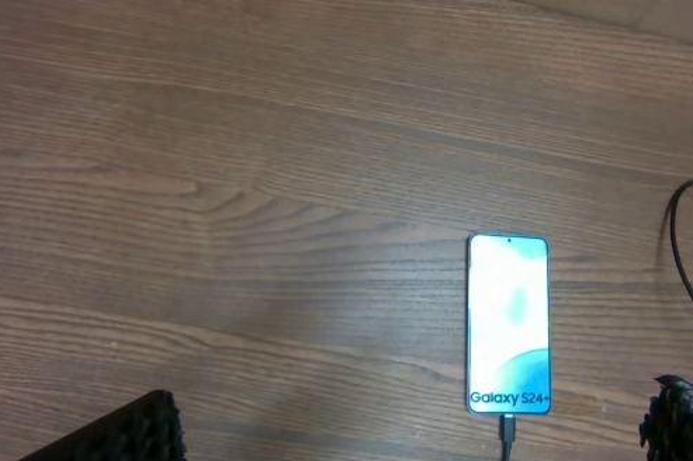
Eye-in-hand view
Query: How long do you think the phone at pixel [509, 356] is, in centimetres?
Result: 15.6
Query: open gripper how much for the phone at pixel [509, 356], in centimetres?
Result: 7.4
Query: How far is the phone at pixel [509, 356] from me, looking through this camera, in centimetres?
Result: 39.9
